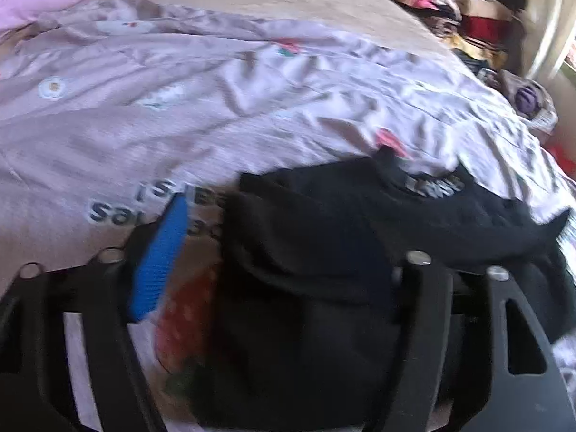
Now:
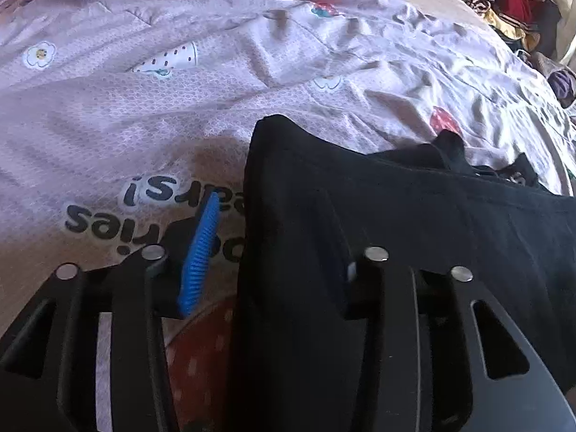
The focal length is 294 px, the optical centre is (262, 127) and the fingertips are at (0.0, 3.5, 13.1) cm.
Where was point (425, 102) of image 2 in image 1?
[369, 124]
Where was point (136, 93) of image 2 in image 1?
[138, 122]
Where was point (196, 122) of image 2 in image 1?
[186, 143]
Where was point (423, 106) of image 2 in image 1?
[367, 127]
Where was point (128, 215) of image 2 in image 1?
[139, 209]
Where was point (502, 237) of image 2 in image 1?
[442, 231]
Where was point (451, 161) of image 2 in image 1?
[385, 169]
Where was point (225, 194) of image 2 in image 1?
[207, 194]
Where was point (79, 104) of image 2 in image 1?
[94, 129]
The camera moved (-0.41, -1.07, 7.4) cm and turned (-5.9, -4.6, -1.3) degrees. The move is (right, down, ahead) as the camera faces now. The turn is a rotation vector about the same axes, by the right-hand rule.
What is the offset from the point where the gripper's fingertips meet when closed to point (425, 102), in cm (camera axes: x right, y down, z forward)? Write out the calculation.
Match in image 1: (369, 124)
Lens distortion: too large to triangulate
Depth ~ 28.2 cm
Right of the camera ~ 17.6 cm
Down from the camera ~ -2.8 cm
Offset = (right, down, depth) - fingertips = (17.6, -2.8, 28.2) - (0.0, 3.5, 13.1) = (17.6, -6.3, 15.1) cm
Is that point where the fingertips would close? no
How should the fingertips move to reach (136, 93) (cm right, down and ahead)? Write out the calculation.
Match in image 1: (138, 122)
Lens distortion: small
Without the rotation = (138, 122) rotated by (5.9, 4.6, 1.3) degrees = (165, 90)
Parallax in x = 165 - 136 = 29 px
Pixels from centre = 165 - 262 = -97 px
Depth = (focal length * move right - pixels from centre * move ahead) / parallax = (294 * (-0.41) - (-97) * 7.4) / 29 = (-120.54 - (-717.8)) / 29 = 597.26 / 29 = 20.6 cm
Right of the camera ~ -9.5 cm
Down from the camera ~ -2.5 cm
Offset = (right, down, depth) - fingertips = (-9.5, -2.5, 20.6) - (0.0, 3.5, 13.1) = (-9.5, -6.0, 7.5) cm
Is that point where the fingertips would close? no
